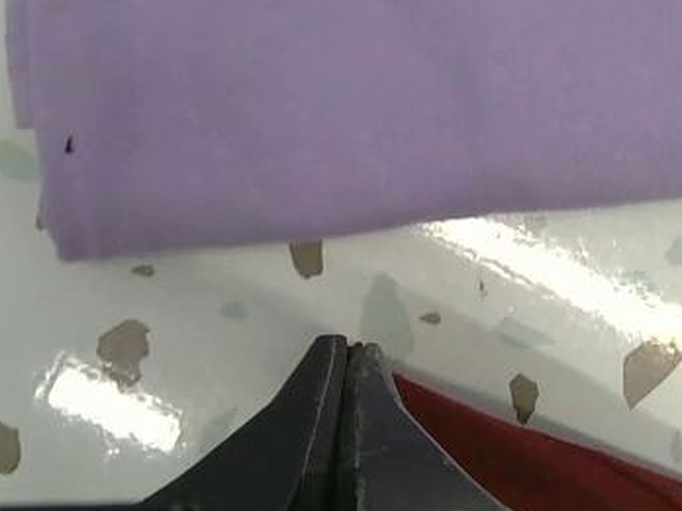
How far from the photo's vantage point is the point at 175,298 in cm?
18.7

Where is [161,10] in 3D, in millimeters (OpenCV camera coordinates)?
(-38, -52, 162)

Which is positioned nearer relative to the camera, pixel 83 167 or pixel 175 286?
pixel 83 167

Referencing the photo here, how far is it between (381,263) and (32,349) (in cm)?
8.5

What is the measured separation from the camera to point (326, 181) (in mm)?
165

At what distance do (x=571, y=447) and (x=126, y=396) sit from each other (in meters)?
0.110

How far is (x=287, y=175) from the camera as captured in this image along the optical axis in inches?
6.50

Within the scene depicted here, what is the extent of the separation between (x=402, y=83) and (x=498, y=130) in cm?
2.3

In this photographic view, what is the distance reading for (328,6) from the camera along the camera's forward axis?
162 millimetres

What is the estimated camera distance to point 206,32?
16.2cm

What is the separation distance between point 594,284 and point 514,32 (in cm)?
6.7

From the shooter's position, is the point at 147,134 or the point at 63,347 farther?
the point at 63,347

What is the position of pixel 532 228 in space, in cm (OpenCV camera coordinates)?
(4.8, -0.7, 18.7)

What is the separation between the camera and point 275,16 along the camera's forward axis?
0.533 feet

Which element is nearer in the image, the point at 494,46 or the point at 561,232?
the point at 494,46

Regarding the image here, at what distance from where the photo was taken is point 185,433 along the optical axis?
0.189 m

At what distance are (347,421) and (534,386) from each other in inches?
4.02

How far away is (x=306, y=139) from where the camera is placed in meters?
0.164

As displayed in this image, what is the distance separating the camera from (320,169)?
0.541 feet

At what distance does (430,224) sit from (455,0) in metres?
0.054

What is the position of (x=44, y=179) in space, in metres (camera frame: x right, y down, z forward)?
(-0.062, -0.016, 0.162)
